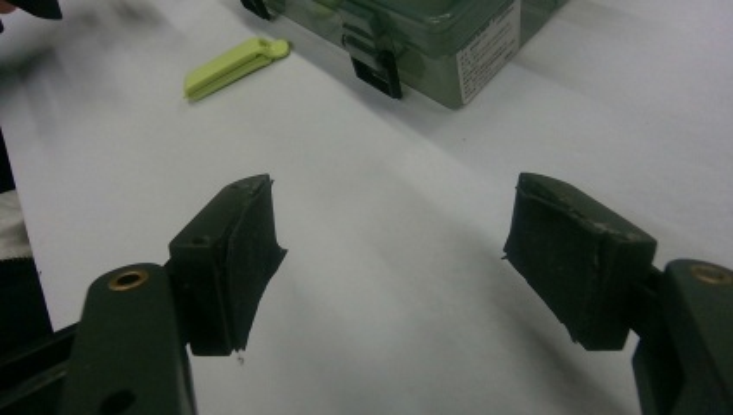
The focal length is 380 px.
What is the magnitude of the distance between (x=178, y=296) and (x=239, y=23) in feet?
0.739

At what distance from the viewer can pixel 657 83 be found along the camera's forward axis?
0.444ft

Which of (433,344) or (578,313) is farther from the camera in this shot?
(433,344)

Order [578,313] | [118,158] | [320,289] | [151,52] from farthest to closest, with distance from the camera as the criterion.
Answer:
1. [151,52]
2. [118,158]
3. [320,289]
4. [578,313]

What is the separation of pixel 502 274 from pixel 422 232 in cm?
3.1

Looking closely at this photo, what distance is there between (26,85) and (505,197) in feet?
1.267

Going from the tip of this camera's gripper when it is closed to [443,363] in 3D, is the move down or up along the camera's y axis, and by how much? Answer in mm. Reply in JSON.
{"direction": "down", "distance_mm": 41}

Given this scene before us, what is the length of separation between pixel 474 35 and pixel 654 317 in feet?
0.340

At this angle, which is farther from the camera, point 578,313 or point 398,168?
point 398,168

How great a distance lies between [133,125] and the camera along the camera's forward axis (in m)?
0.231

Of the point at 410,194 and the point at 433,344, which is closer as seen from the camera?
the point at 433,344

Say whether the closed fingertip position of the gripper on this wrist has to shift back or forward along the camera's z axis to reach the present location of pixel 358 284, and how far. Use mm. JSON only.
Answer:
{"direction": "forward", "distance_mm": 24}

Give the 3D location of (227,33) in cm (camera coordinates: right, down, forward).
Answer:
(-9.0, -11.2, 24.2)

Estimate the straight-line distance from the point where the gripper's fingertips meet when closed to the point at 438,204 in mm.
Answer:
34

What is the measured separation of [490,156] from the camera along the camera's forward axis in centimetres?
14.2

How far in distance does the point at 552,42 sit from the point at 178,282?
0.168m

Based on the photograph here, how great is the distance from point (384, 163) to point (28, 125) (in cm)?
28.8

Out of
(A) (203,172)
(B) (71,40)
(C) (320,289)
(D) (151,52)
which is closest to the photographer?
(C) (320,289)

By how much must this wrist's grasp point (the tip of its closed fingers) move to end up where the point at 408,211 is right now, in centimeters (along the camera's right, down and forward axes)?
(0.7, -0.5, 3.0)

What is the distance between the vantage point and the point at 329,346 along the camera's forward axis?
129mm

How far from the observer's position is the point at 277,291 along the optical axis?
0.479 feet

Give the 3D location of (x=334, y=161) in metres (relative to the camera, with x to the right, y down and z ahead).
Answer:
(-0.014, -0.020, 0.165)

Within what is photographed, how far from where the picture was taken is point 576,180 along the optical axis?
128mm

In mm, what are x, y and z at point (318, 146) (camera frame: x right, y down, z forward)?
(-22, -28, 173)

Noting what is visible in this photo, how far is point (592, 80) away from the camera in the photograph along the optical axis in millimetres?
145

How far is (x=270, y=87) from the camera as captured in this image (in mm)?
203

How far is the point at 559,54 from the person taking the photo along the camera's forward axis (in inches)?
6.10
